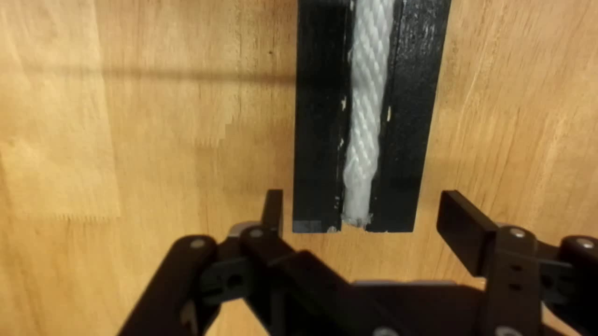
camera-to-spot at pixel x=96, y=172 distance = 0.239 meters
the spot at pixel x=472, y=272 observed depth = 0.136 meters
the spot at pixel x=432, y=177 camera depth = 0.242 meters
